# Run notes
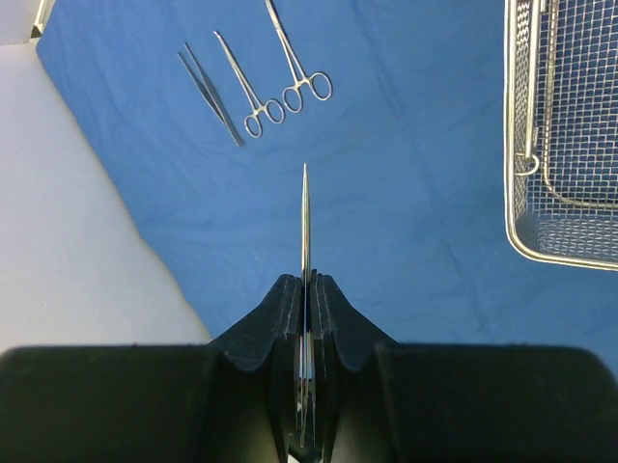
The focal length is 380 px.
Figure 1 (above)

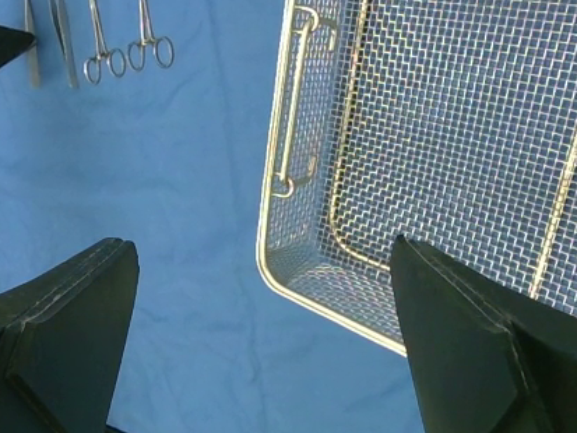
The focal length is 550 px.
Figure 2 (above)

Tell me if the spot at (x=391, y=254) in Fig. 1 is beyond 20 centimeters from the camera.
Yes.
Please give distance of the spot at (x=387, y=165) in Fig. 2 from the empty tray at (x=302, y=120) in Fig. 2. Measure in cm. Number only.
7.2
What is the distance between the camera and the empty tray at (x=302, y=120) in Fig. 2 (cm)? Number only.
36.3
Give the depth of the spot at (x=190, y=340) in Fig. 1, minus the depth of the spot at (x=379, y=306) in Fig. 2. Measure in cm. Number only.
44.4
